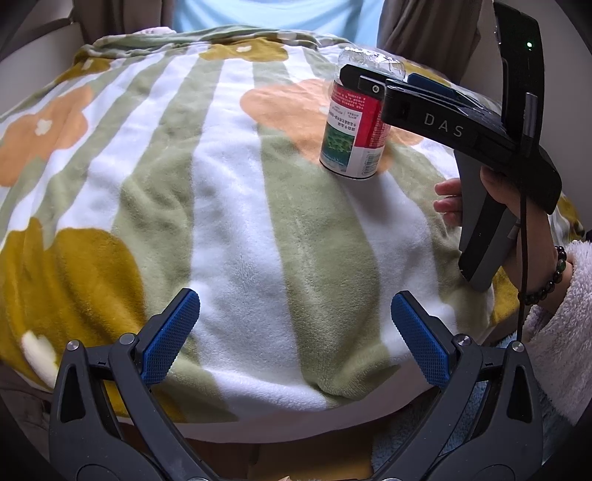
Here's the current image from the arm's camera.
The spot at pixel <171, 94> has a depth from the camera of 0.30 metres.
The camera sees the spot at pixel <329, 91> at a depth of 0.37 metres.
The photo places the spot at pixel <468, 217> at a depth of 0.14 metres.
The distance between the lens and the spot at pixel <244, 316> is 0.14 metres.
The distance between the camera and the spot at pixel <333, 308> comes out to 0.15 metres.
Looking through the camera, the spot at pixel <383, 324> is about 0.15 metres away.
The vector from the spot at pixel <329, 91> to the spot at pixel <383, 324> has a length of 0.39 metres.
